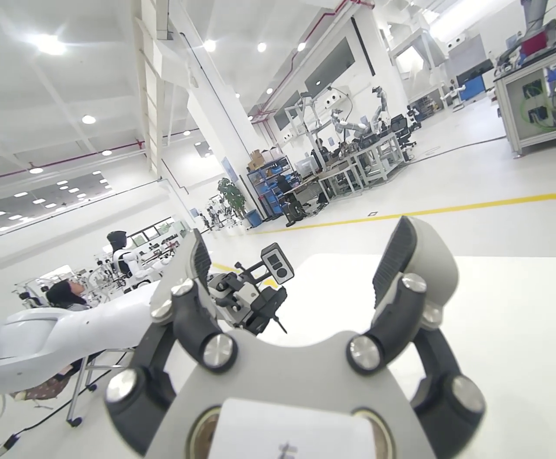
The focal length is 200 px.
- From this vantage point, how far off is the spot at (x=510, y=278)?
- 0.42 m.
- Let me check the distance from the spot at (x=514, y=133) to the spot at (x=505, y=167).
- 0.43 m.
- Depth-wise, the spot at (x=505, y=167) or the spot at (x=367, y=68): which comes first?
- The spot at (x=505, y=167).
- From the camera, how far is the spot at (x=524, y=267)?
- 0.42 m.
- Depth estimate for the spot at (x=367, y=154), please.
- 4.30 m.
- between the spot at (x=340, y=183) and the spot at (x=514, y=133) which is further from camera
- The spot at (x=340, y=183).
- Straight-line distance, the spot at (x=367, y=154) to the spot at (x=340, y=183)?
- 0.88 m.
